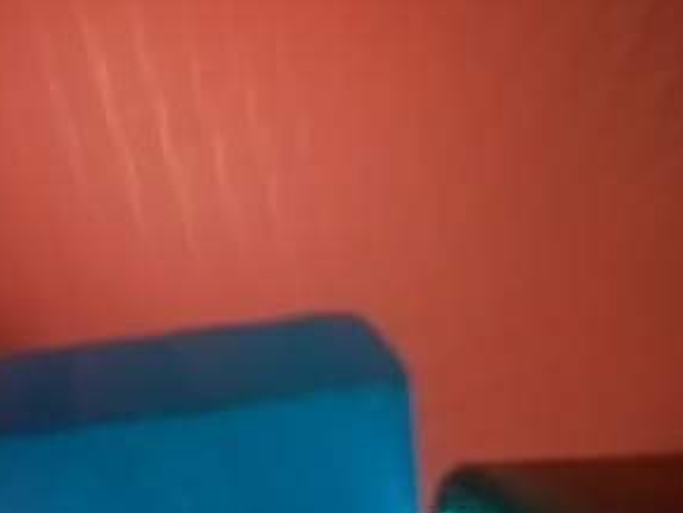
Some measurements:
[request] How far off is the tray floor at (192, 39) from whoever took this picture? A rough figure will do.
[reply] 15 cm
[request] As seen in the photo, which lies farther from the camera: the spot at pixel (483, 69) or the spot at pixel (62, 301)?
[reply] the spot at pixel (483, 69)
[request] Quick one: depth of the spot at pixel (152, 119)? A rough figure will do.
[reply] 15 cm
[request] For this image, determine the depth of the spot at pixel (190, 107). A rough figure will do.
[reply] 15 cm
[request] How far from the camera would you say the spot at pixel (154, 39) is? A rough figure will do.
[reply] 15 cm
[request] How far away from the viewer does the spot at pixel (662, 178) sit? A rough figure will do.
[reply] 19 cm
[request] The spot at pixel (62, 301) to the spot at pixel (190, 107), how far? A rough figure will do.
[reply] 4 cm
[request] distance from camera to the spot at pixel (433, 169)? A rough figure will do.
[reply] 17 cm
